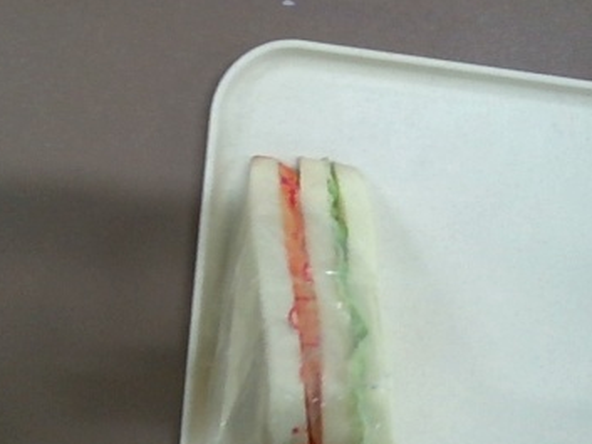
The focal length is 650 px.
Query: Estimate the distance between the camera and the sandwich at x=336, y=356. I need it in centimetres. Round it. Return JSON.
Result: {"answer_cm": 23}
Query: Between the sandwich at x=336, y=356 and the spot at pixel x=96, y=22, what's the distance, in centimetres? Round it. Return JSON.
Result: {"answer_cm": 18}
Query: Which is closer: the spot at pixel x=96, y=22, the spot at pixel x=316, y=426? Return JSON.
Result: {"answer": "spot at pixel x=316, y=426"}
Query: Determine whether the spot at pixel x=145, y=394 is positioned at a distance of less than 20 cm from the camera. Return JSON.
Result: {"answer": false}
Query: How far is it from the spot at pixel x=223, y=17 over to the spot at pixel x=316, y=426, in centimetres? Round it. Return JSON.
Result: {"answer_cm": 18}
